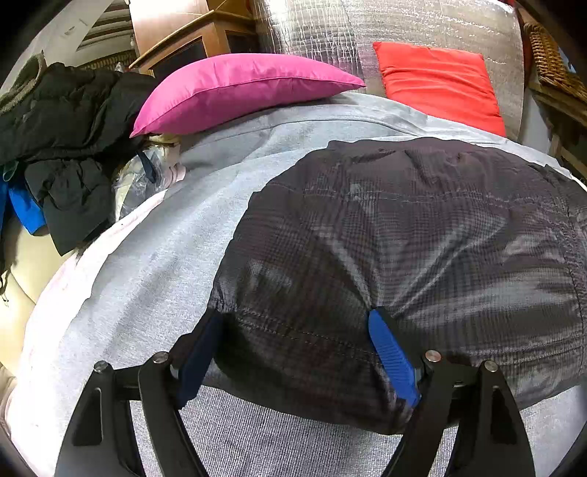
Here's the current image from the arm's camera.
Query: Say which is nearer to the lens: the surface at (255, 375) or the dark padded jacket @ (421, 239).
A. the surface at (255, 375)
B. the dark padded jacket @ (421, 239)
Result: A. the surface at (255, 375)
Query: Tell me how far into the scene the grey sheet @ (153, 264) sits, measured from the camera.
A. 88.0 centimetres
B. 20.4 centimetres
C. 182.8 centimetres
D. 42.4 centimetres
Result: B. 20.4 centimetres
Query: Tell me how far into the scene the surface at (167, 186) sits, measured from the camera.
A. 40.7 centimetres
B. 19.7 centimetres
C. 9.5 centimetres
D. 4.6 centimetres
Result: A. 40.7 centimetres
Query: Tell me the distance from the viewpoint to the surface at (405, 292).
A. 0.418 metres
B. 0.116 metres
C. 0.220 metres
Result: B. 0.116 metres
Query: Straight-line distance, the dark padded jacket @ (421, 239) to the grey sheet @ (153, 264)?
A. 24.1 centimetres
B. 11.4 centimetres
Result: A. 24.1 centimetres
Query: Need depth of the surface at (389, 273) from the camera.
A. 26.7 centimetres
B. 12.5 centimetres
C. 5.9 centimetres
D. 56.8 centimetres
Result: B. 12.5 centimetres
